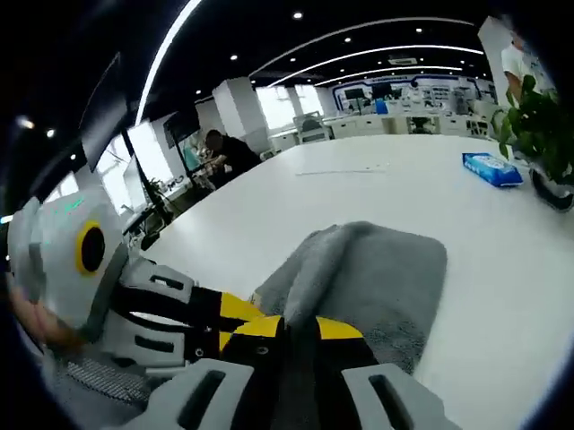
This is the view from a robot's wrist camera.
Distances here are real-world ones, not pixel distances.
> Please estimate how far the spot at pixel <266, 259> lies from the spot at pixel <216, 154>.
approximately 1.900 m
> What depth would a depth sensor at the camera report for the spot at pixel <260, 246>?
approximately 0.315 m
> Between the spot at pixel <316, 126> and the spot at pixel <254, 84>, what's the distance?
approximately 3.180 m
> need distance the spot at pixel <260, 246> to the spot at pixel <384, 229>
approximately 0.198 m
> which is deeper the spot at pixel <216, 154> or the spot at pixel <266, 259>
the spot at pixel <216, 154>
